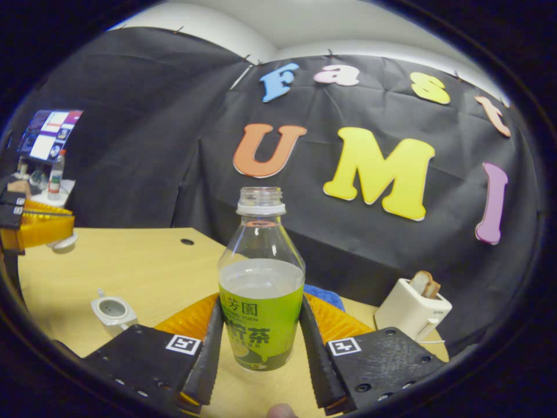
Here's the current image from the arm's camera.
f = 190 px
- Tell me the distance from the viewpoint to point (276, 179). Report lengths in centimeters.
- Point (276, 179) sits about 74.3 centimeters away.
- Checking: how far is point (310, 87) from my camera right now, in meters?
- Somewhere near 0.793 meters.
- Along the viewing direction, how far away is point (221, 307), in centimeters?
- The depth is 11.2 centimeters.
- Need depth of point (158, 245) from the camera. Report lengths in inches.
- Depth: 22.2 inches.
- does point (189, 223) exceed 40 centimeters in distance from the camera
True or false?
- true
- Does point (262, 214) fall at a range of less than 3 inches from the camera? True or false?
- false
